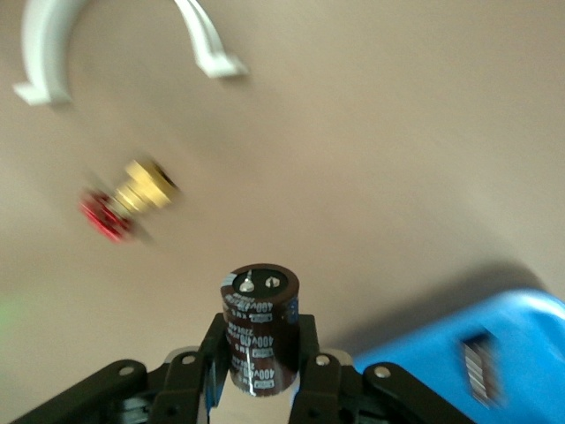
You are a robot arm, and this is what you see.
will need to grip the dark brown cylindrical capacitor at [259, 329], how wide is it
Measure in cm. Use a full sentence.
In reality, the dark brown cylindrical capacitor at [259, 329] is 2.9 cm wide.
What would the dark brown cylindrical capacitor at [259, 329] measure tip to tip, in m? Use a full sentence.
The longest side of the dark brown cylindrical capacitor at [259, 329] is approximately 0.053 m.
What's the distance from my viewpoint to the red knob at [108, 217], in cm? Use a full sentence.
The camera sees the red knob at [108, 217] at a depth of 31.1 cm.
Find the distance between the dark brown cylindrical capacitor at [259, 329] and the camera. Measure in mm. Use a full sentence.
Measured from the camera, the dark brown cylindrical capacitor at [259, 329] is 127 mm away.
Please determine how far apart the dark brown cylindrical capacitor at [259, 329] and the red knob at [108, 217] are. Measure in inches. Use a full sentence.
The distance from the dark brown cylindrical capacitor at [259, 329] to the red knob at [108, 217] is 9.5 in.
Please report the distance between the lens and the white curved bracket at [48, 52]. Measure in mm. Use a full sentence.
The range from the camera to the white curved bracket at [48, 52] is 290 mm.
